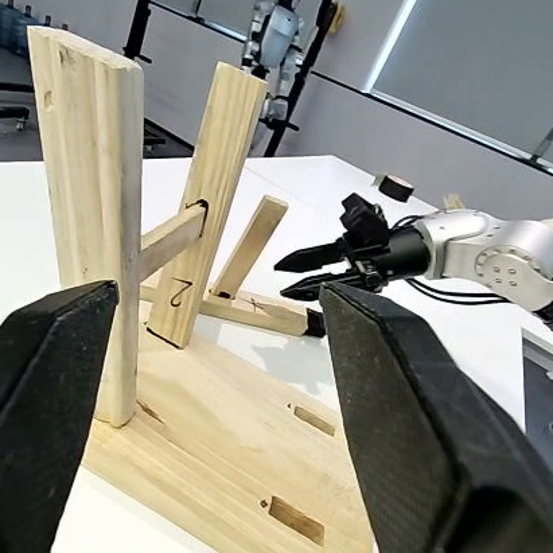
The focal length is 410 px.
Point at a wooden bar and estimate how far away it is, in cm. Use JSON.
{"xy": [89, 92], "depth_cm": 14.0}
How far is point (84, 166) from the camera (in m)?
0.16
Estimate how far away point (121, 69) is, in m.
0.14
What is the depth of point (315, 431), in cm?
31.7
